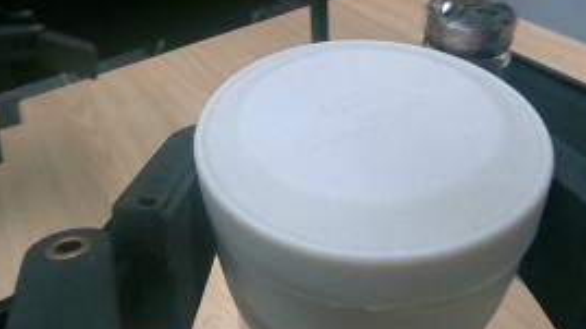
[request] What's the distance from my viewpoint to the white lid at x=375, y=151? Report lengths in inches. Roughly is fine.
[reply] 3 in
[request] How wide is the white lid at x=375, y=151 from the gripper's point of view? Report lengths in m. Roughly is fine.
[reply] 0.05 m
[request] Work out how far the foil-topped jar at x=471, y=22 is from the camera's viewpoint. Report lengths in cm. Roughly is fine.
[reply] 29 cm
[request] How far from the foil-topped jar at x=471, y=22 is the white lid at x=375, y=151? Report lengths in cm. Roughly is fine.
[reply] 24 cm
